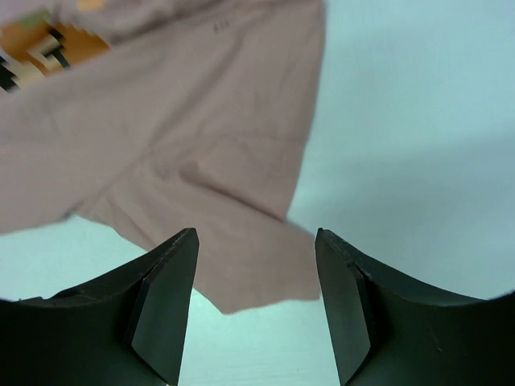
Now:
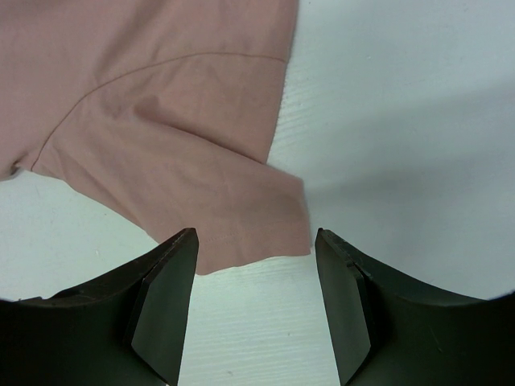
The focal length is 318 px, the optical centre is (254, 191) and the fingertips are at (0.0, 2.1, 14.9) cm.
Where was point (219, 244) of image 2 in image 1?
[243, 288]
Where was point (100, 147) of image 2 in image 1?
[147, 202]
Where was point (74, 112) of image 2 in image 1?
[127, 172]
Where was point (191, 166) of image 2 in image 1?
[223, 221]
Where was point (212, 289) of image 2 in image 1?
[232, 327]
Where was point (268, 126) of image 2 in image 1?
[288, 192]
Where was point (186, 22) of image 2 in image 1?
[227, 109]
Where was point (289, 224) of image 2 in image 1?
[303, 273]
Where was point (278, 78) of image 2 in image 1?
[298, 156]
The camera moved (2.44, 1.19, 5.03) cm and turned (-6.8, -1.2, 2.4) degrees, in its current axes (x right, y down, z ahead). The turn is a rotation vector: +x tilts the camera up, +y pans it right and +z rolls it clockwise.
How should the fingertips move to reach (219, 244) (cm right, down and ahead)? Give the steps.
Match in image 1: (243, 288)
Lens distortion: small
Corrected for the turn = (243, 288) rotated by (6.8, 1.2, -2.4) degrees = (253, 248)
Parallax in x = 253 − 219 = 34 px
Pixels from centre = 253 − 254 = -1 px
Depth = (focal length × move right − pixels from centre × move ahead) ÷ parallax = (318 × 2.44 − (-1) × 5.03) ÷ 34 = (775.92 − (-5.03)) ÷ 34 = 780.95 ÷ 34 = 23.0 cm
Right of the camera = (x − centre x) × depth ÷ focal length = (219 − 254) × 23.0 ÷ 318 = -2.5 cm
Down from the camera = (y − centre y) × depth ÷ focal length = (244 − 191) × 23.0 ÷ 318 = 3.8 cm
Offset = (right, down, depth) − fingertips = (-2.5, 3.8, 23.0) − (0.0, 2.1, 14.9) = (-2.5, 1.7, 8.1) cm
Between the fingers? no
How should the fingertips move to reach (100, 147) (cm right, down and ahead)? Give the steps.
Match in image 1: (147, 202)
Lens distortion: small
Corrected for the turn = (147, 202) rotated by (6.8, 1.2, -2.4) degrees = (154, 169)
Parallax in x = 154 − 100 = 54 px
Pixels from centre = 154 − 254 = -100 px
Depth = (focal length × move right − pixels from centre × move ahead) ÷ parallax = (318 × 2.44 − (-100) × 5.03) ÷ 54 = (775.92 − (-503)) ÷ 54 = 1278.92 ÷ 54 = 23.7 cm
Right of the camera = (x − centre x) × depth ÷ focal length = (100 − 254) × 23.7 ÷ 318 = -11.5 cm
Down from the camera = (y − centre y) × depth ÷ focal length = (147 − 191) × 23.7 ÷ 318 = -3.3 cm
Offset = (right, down, depth) − fingertips = (-11.5, -3.3, 23.7) − (0.0, 2.1, 14.9) = (-11.5, -5.4, 8.8) cm
Between the fingers? no
